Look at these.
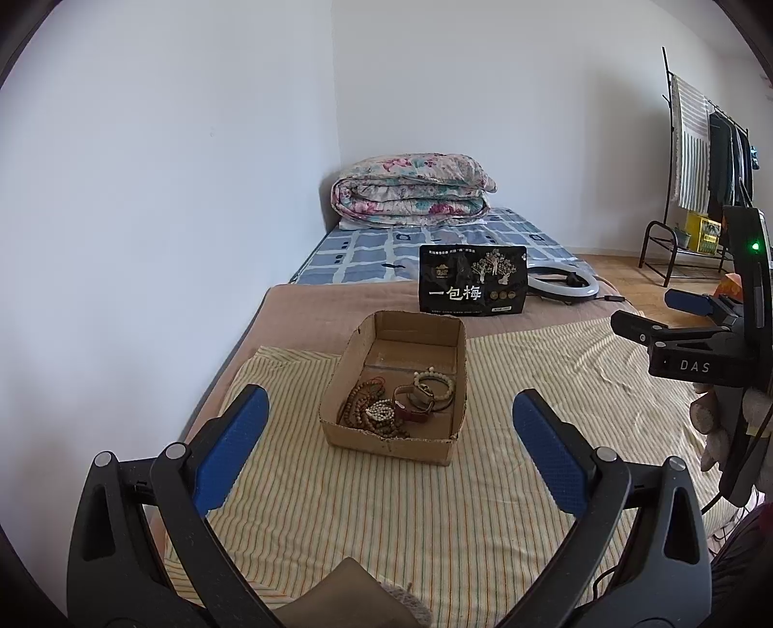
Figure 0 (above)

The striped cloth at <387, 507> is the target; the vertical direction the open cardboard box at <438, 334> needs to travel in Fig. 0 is down.
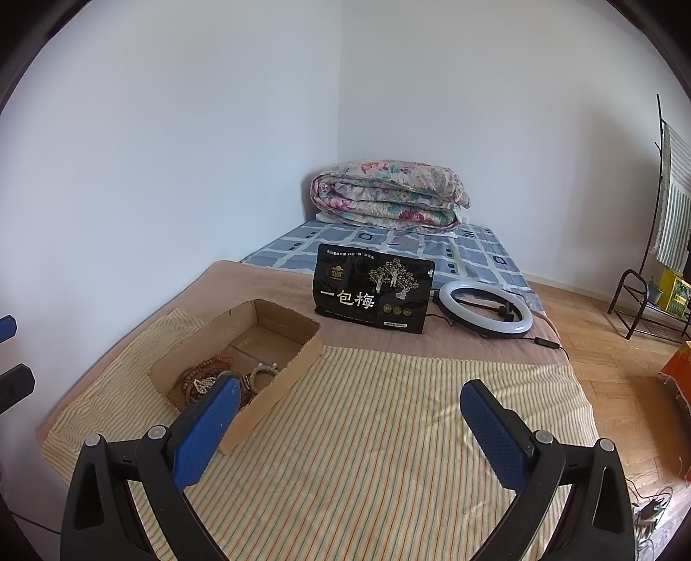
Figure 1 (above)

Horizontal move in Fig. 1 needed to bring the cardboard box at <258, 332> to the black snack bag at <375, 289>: right.
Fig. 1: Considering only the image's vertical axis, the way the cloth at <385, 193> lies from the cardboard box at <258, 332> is up.
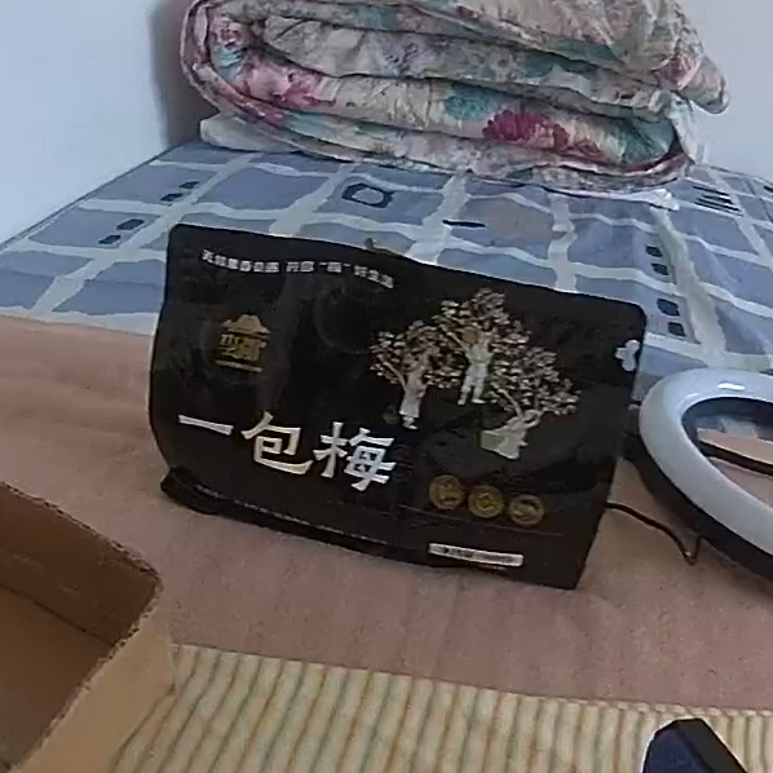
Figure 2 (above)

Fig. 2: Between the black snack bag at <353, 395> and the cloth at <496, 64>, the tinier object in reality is the black snack bag.
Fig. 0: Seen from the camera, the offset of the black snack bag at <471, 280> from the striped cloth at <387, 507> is 0.17 m to the right, 0.28 m up and 0.32 m forward.
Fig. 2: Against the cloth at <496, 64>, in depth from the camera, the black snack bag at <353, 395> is closer.
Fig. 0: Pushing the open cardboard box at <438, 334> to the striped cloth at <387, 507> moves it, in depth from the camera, closer
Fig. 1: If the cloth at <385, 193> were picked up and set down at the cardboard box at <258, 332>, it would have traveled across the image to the left.
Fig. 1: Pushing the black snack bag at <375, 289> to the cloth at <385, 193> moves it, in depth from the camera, farther
